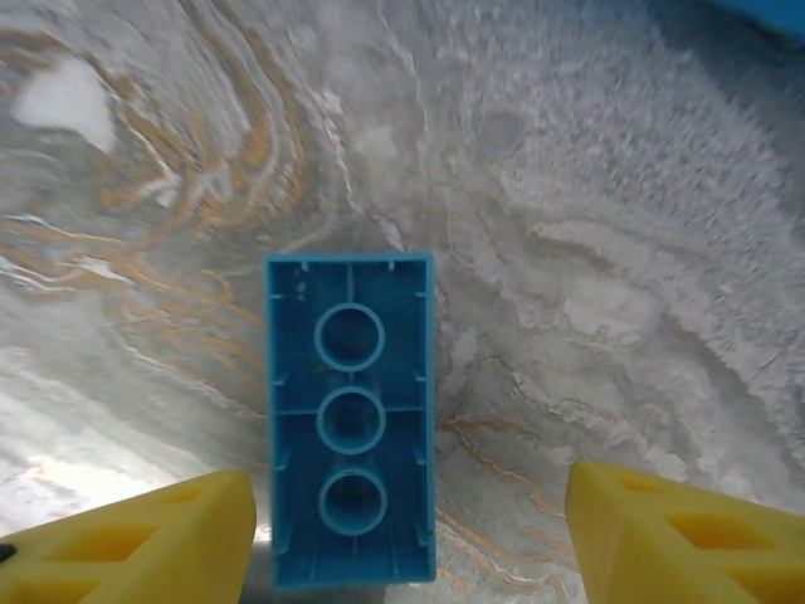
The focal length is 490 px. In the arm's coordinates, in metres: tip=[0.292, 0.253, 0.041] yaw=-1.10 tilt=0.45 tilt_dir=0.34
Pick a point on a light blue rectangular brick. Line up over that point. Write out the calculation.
Light blue rectangular brick: pixel (349, 453)
Spot straight below the gripper: (407, 476)
Offset right in the picture ≈ -0.012 m
Offset up in the picture ≈ 0.007 m
Picture right, in the arm's axes = (cos(yaw), sin(yaw)) = (cos(-1.10), sin(-1.10)) = (0.454, -0.891)
Picture up, in the arm's axes = (-sin(yaw), cos(yaw)) = (0.891, 0.454)
Move = offset right · picture right + offset up · picture up = -0.012 · (0.454, -0.891) + 0.007 · (0.891, 0.454) = (0.001, 0.014) m
Goal = tip + move = (0.292, 0.253) + (0.001, 0.014) = (0.293, 0.267) m
Distance to move = √(0.001² + 0.014²) = 0.014 m
Lined up before the move (within 0.02 m)? 0.014 < 0.02, so yes
